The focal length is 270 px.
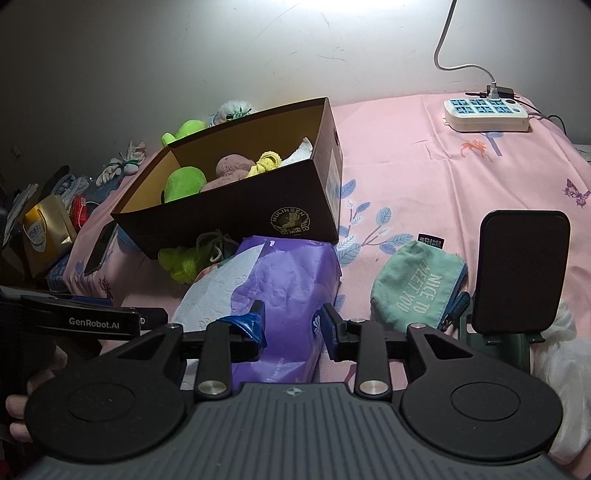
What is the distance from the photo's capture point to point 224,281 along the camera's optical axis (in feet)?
0.739

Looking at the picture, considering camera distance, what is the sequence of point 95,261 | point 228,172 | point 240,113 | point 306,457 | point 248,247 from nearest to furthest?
point 306,457 < point 248,247 < point 228,172 < point 95,261 < point 240,113

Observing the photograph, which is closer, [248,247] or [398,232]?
[248,247]

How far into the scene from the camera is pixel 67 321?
117 mm

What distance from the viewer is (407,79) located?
51.9cm

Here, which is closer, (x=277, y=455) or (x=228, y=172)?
(x=277, y=455)

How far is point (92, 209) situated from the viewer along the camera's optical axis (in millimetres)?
701

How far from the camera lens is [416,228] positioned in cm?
29.3

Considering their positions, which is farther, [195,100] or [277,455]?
[195,100]

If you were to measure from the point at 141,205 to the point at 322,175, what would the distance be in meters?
0.316

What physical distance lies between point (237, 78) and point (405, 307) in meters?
0.646

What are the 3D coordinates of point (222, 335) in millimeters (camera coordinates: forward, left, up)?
(82, 23, -30)

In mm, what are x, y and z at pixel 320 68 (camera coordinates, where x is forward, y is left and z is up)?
(550, -59, 398)

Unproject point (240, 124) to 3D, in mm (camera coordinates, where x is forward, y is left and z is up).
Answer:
(432, 93, 196)

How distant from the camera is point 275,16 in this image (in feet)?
1.526

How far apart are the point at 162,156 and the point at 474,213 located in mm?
512

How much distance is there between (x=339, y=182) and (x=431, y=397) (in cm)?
34.1

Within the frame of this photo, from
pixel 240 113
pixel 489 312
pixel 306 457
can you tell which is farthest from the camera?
pixel 240 113

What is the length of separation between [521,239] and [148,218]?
0.379m

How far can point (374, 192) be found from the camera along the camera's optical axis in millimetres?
357

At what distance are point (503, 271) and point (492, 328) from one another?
0.041 m

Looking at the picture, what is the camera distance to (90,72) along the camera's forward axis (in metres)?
0.589

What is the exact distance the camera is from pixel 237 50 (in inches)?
21.26
